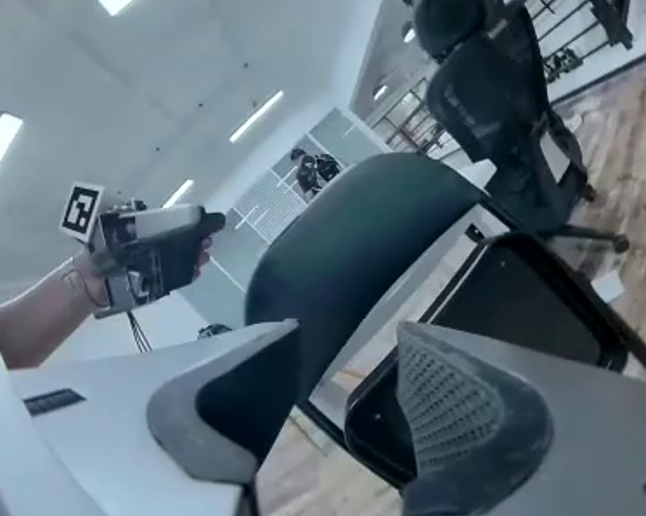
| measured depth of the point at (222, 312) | 520 centimeters. |
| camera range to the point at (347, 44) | 315 centimeters. |
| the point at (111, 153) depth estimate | 292 centimeters. |
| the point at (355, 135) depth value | 465 centimeters. |
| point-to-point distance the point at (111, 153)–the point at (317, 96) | 373 centimeters. |
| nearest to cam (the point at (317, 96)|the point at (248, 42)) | The point at (248, 42). |
